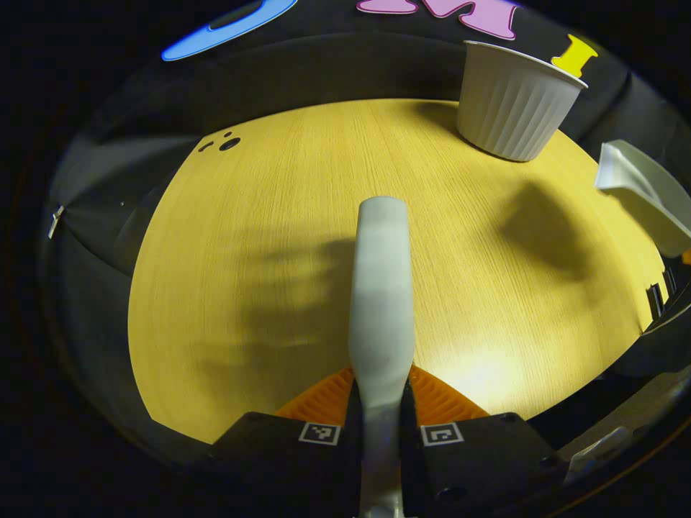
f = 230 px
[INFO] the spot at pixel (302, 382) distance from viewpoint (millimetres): 199
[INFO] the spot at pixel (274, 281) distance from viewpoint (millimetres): 255
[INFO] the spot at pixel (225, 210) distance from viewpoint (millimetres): 323
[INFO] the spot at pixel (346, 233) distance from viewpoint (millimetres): 271
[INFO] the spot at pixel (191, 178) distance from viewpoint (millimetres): 393
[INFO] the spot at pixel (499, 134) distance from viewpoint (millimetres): 275
